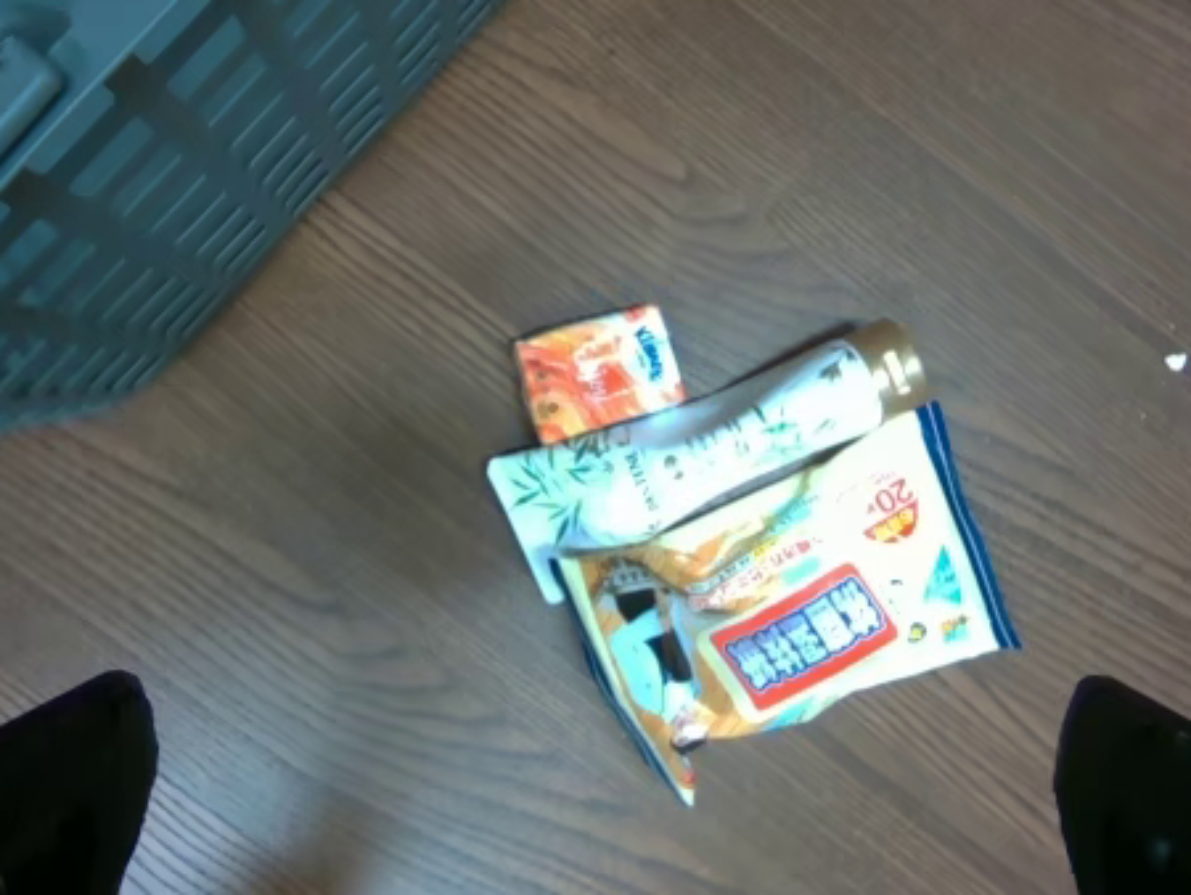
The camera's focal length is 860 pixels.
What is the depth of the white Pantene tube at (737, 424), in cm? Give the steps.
Physical size ~ 21.2 cm
Edge pixels: (517, 535), (907, 339)
Size in pixels = sqrt((907 - 517)**2 + (535 - 339)**2) = 436 px
Distance from the camera = focal length * physical size / size in pixels = 860 * 21.2 / 436 = 41.8 cm
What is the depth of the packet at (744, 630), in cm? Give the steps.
Physical size ~ 20.3 cm
Edge pixels: (604, 690), (977, 532)
Size in pixels = sqrt((977 - 604)**2 + (690 - 532)**2) = 405 px
Distance from the camera = focal length * physical size / size in pixels = 860 * 20.3 / 405 = 43.1 cm
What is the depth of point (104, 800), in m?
0.08
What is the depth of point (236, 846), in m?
0.42
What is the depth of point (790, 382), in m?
0.41
